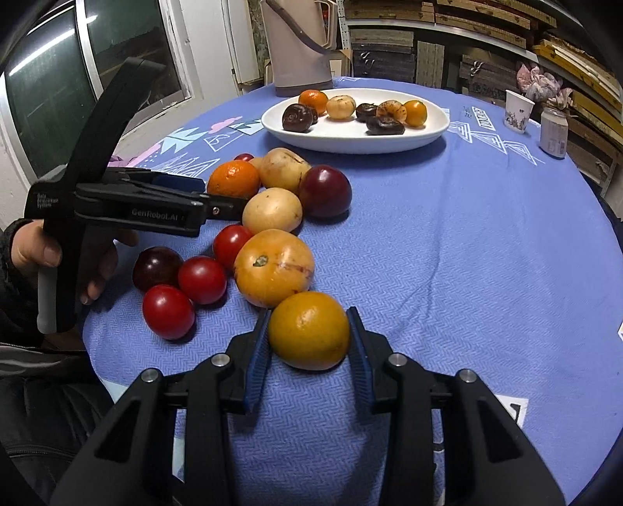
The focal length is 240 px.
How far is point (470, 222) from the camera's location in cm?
16.2

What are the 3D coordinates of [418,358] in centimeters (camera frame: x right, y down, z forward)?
(5.7, 5.2, 10.5)

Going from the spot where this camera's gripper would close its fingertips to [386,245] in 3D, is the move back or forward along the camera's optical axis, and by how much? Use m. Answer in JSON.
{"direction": "forward", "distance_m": 0.028}

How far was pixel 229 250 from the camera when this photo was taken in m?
0.145

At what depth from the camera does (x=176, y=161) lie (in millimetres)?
327

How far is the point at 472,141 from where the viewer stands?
262 mm

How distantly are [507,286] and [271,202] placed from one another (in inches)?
6.84

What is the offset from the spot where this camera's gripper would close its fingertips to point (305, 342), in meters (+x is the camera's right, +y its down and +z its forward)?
(-0.002, -0.001, -0.035)

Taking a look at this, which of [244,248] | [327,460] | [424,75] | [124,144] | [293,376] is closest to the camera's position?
[327,460]

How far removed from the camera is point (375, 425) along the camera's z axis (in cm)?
8.6

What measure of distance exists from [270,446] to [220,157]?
1.065ft

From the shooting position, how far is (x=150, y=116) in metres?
1.012

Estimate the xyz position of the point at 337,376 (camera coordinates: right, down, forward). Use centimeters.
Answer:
(1.5, 5.8, 10.6)

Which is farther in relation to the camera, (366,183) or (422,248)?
(366,183)

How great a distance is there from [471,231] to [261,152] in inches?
9.96

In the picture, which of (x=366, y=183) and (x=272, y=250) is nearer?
(x=272, y=250)

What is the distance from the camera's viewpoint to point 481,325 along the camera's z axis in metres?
0.108

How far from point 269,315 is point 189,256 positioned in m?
0.106

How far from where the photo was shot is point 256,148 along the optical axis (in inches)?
11.58

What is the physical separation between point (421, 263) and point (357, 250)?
44 mm

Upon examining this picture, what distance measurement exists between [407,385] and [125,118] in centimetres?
18.8

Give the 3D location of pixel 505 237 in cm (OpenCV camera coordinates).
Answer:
(16.1, -1.5, 14.5)

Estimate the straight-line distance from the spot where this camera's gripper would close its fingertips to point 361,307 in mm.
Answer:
30

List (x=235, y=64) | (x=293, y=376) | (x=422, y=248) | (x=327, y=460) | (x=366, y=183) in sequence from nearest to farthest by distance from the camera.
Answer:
(x=327, y=460), (x=293, y=376), (x=422, y=248), (x=366, y=183), (x=235, y=64)

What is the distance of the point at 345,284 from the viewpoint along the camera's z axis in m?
0.143

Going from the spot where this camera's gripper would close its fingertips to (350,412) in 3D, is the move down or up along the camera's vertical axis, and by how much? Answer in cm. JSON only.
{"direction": "down", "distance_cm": 3.5}

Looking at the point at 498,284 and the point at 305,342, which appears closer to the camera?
the point at 305,342
